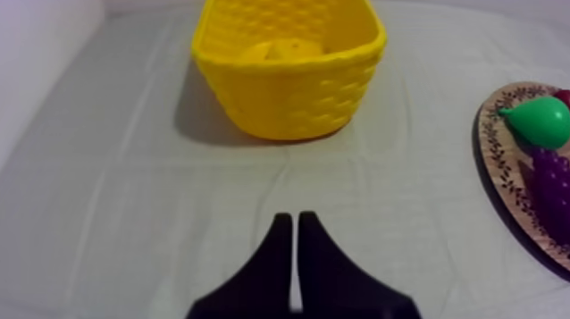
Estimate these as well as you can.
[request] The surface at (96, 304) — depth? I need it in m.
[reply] 0.263 meters
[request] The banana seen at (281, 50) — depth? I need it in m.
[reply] 0.480 meters
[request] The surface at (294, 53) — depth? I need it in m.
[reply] 0.478 meters
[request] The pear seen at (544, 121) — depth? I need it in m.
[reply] 0.323 meters
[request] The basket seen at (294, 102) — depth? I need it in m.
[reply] 0.319 meters
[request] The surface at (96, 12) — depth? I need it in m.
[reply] 0.594 meters
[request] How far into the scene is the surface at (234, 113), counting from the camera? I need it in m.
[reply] 0.353 meters
